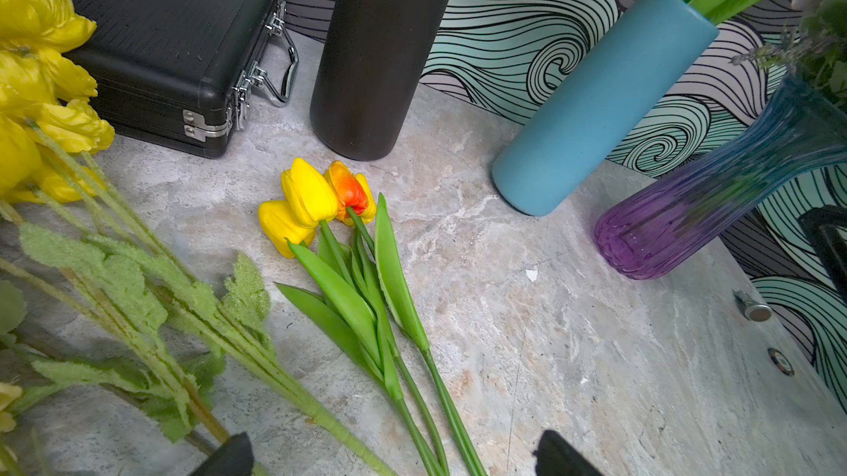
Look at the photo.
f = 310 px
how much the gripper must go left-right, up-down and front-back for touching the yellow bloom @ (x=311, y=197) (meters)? left 0.058, up 0.028, forward 0.155
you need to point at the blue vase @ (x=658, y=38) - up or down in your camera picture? up
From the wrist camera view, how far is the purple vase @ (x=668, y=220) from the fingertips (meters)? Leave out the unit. 0.448
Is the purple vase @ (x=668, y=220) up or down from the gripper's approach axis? down
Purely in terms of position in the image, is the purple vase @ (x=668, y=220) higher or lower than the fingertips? higher
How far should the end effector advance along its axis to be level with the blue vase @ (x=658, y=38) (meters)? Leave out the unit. 0.258
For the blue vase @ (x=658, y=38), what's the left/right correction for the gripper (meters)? right 0.227
